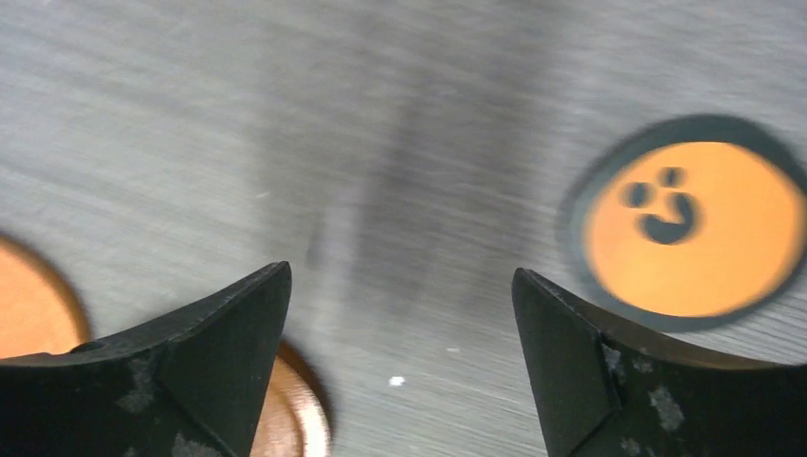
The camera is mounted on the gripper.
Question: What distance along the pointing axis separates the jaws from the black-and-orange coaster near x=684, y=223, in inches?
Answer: about 0.6 inches

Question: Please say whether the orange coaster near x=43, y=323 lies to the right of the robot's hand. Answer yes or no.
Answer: no

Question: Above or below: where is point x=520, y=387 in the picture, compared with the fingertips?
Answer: below

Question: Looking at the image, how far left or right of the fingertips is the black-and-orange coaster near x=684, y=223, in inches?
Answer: right 4.1 inches

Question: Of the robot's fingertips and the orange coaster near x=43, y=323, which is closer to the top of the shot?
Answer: the robot's fingertips

